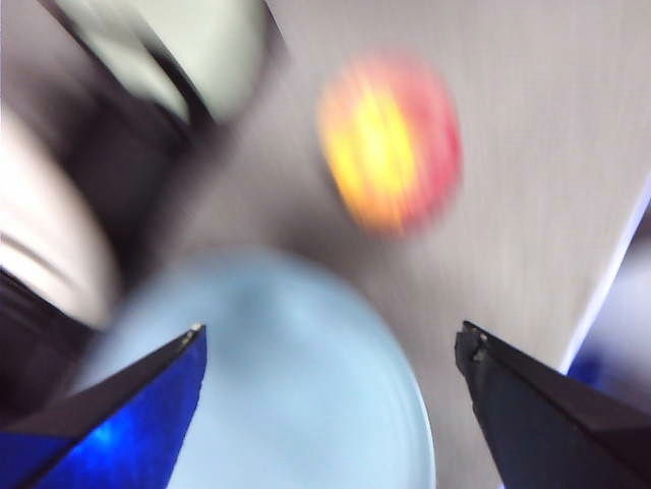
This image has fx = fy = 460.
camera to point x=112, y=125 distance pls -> About 32.6 centimetres from the camera.
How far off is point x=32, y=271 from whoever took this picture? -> Roughly 28.1 centimetres from the viewpoint.
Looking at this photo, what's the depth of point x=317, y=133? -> The depth is 30.3 centimetres.
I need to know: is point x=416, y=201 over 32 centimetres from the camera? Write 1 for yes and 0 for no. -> 0
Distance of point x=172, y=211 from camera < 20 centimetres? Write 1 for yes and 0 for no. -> 0
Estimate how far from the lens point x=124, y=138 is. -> That's 32.1 centimetres.
